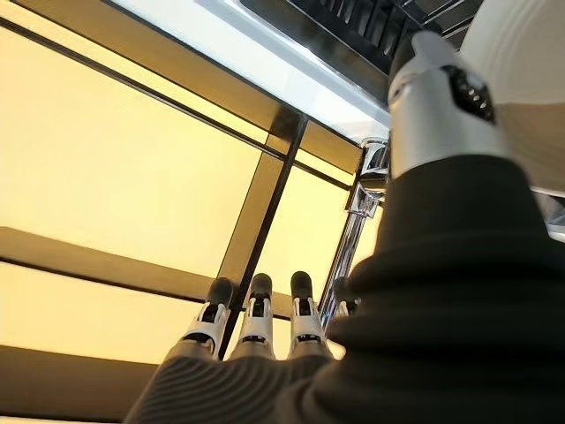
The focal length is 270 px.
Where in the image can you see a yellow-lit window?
(133,150)

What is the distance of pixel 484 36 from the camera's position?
211 millimetres

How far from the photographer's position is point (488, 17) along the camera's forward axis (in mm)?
208
